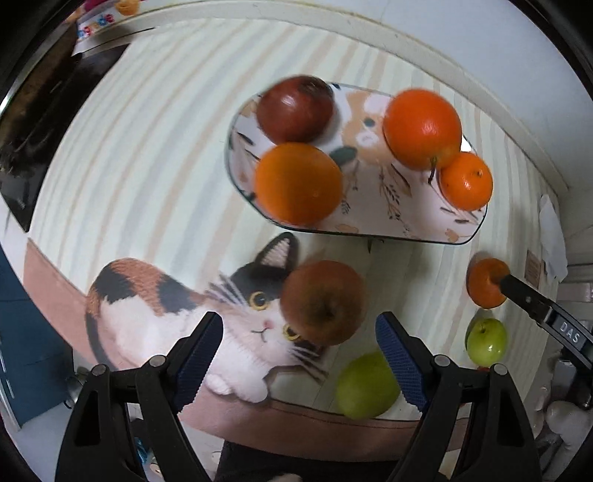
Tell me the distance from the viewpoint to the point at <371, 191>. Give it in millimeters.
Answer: 195 mm.
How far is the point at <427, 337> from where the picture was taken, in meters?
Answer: 0.196 m.
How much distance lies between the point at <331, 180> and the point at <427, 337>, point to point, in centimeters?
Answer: 18.3 cm.
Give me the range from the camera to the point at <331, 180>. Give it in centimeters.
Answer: 14.3 cm.
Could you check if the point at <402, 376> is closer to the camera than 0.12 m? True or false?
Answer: True.
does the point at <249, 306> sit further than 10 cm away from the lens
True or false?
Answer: True.
